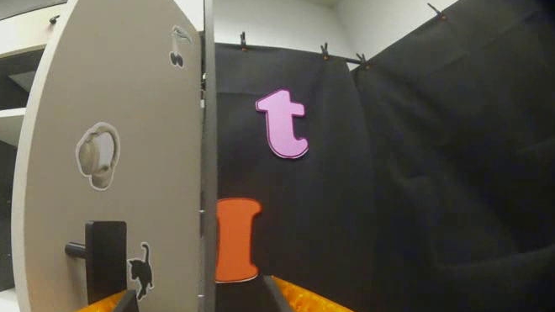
Estimate the real-world distance between the surface at (177, 69) and the surface at (266, 32). Report lengths in inches. -> about 61.9 in
Please give distance of the surface at (187, 40) from the surface at (254, 253). Report lengths in inches. -> about 27.9 in
If I drew a straight line from the surface at (379, 203) to the surface at (293, 209), how long would it be, in inches? -> about 14.4 in
From the camera, how far is the surface at (187, 40), in inches? -> about 14.8 in
Is the surface at (177, 69) less than 8.5 in from the camera? -> nope
Quick one: depth of the surface at (379, 203), in inches? -> about 39.2 in
Give me the range from the camera to the surface at (293, 209). Report lengths in inches. -> about 35.0 in
depth from camera for the surface at (266, 32)
Report lengths in inches. -> about 65.6 in
